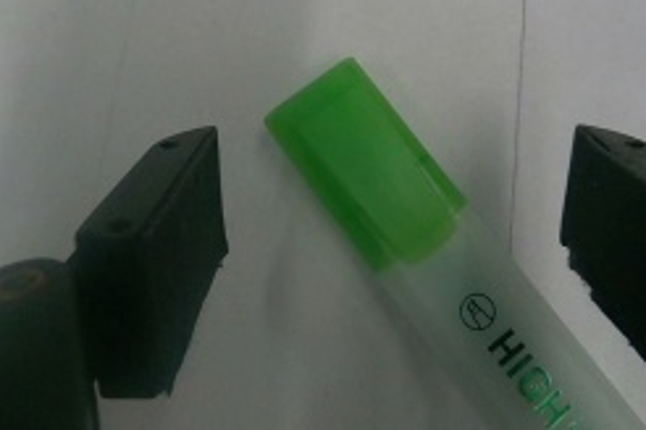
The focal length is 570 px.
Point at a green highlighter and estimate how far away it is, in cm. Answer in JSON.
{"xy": [534, 386], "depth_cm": 10.7}
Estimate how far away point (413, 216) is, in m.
0.11
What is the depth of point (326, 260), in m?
0.12
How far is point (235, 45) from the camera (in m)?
0.13
